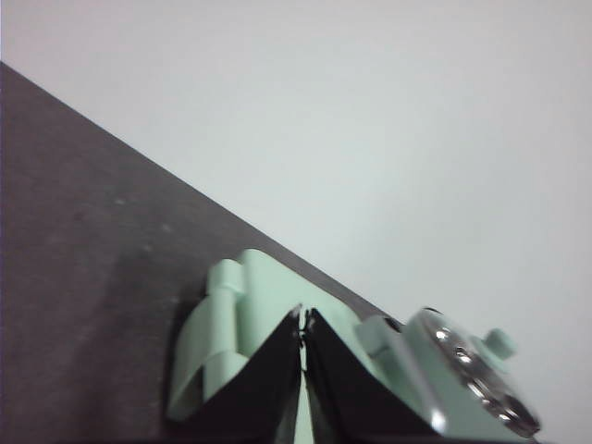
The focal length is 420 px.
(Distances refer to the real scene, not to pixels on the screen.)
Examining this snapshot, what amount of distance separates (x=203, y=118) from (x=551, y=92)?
0.64m

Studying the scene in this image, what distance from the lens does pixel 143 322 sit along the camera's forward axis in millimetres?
365

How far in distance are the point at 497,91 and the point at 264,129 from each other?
0.43 m

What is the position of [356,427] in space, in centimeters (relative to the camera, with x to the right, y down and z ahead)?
(0.9, 3.3, 6.8)

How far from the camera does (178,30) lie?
627 millimetres

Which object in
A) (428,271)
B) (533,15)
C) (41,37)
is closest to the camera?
(41,37)

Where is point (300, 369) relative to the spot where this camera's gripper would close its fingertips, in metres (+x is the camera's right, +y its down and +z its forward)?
(-0.002, 0.008, -0.015)

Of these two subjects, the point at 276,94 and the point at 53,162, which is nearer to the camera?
the point at 53,162

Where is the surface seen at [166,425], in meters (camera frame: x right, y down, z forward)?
(-0.096, 0.144, 0.298)

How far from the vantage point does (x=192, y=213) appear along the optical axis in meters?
0.63

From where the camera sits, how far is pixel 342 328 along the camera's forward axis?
421 millimetres

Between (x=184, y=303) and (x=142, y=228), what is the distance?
11.7 cm

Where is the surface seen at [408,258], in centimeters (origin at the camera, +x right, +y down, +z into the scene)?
(22.0, 7.6, 87.8)

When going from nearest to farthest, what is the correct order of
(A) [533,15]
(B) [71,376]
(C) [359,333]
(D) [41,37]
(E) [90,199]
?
(B) [71,376]
(C) [359,333]
(E) [90,199]
(D) [41,37]
(A) [533,15]

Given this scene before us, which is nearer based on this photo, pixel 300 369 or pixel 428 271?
pixel 300 369

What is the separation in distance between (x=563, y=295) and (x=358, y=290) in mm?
521

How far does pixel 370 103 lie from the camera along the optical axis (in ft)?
2.39

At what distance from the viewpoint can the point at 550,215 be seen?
2.958 feet

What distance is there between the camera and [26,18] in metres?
0.58

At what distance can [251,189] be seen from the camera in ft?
2.46

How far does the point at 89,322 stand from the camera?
32.3 cm

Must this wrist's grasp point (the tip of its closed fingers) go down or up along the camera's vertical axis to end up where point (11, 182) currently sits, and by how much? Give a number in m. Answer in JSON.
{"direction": "up", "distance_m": 0.067}

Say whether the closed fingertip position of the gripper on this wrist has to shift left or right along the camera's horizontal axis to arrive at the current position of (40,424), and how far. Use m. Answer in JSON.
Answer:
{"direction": "left", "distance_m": 0.150}

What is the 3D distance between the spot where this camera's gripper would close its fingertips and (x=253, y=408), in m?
0.05

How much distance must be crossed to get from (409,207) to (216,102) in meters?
0.41

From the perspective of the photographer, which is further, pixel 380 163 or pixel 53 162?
pixel 380 163

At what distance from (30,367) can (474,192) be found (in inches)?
31.03
